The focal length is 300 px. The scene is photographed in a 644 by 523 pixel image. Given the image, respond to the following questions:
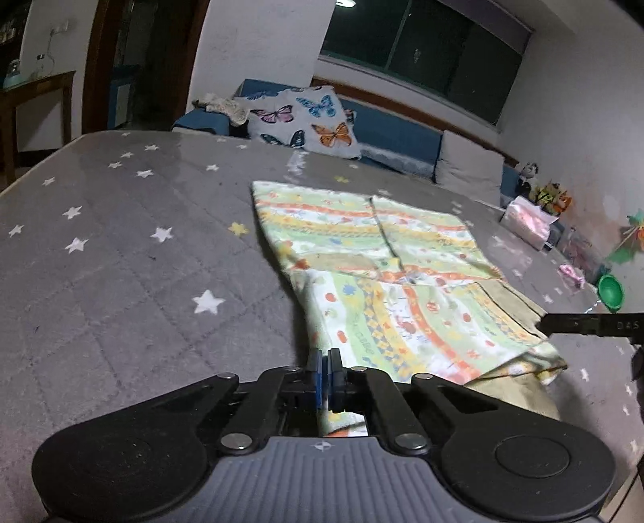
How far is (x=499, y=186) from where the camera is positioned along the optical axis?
1.88 metres

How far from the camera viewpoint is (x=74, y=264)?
0.19 m

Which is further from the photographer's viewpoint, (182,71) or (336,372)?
(182,71)

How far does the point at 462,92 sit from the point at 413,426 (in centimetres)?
315.3

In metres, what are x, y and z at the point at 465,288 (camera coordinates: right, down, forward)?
(0.152, 0.006, 0.296)

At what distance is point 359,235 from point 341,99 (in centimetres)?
166.2

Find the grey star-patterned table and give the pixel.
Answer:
[141,241]

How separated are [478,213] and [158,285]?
62.5 centimetres

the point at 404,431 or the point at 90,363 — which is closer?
the point at 404,431

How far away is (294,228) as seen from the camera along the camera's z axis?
12.18 inches

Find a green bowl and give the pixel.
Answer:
(610, 292)

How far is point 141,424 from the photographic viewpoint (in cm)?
5.9

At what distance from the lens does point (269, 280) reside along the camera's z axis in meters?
0.24

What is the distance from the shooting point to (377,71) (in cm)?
205.9

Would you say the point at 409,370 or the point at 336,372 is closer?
the point at 336,372

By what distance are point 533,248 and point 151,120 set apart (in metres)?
3.60

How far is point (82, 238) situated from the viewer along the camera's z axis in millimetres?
212

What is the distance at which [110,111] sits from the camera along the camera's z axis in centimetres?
195.1

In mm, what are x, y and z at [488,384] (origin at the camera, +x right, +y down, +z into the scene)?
(130, 81, 202)
